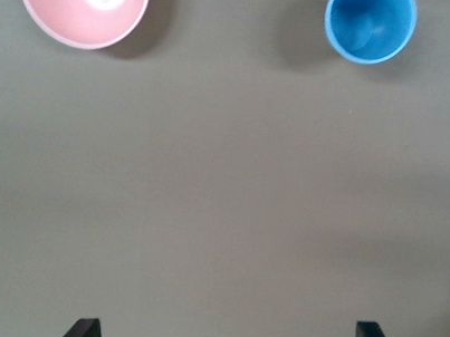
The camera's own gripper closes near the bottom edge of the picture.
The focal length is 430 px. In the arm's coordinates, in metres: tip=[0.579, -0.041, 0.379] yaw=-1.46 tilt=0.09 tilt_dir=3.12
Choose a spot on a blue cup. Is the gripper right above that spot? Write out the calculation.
Blue cup: at (372, 10)
Spot straight below the gripper: (253, 156)
Gap right in the picture: about 0.138 m
Gap up in the picture: about 0.170 m
Picture right, in the arm's axes = (cos(yaw), sin(yaw)) = (cos(-1.46), sin(-1.46)) = (0.111, -0.994)
Picture up, in the arm's axes = (-sin(yaw), cos(yaw)) = (0.994, 0.111)
Move = gap right * picture right + gap up * picture up = 0.138 * (0.111, -0.994) + 0.170 * (0.994, 0.111) = (0.184, -0.118) m
Goal = tip + move = (0.579, -0.041) + (0.184, -0.118) = (0.763, -0.159) m
Distance to move = sqrt(0.184^2 + (-0.118)^2) = 0.219 m
Lined up (within 0.02 m)? 0.219 >= 0.02, so no
